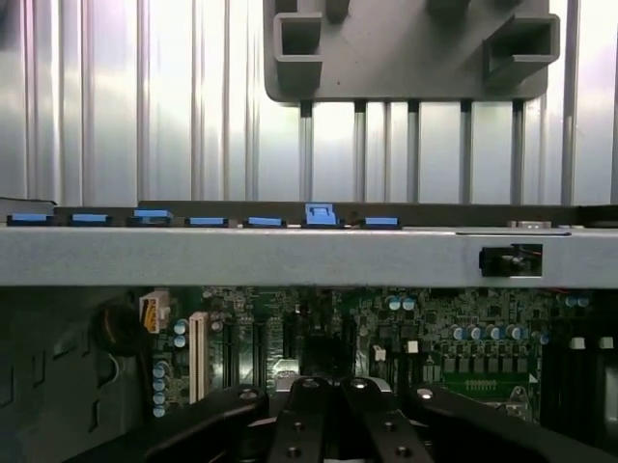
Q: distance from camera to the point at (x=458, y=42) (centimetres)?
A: 27.4 centimetres
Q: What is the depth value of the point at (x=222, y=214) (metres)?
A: 0.263 metres
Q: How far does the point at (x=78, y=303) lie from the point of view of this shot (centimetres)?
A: 18.6 centimetres
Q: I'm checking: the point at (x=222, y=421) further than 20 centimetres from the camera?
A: no
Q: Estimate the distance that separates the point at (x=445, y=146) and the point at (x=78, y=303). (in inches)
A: 10.1 inches
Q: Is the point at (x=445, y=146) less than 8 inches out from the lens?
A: no
